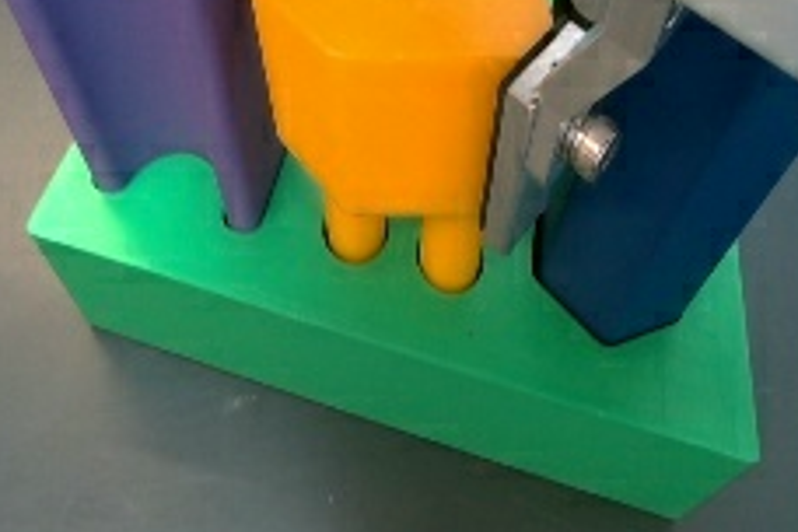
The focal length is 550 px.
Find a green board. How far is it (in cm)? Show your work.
Position in the image: (663, 421)
Edge pixels: (39, 246), (751, 397)
Size in the image = √((751 - 39)² + (397 - 246)²) = 728 px
Real size ≈ 22.6 cm
Depth = focal length × real size / size in the image = 550 × 22.6 / 728 = 17.1 cm
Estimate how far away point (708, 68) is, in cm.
10.5
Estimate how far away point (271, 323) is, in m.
0.17
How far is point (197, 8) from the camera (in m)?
0.12
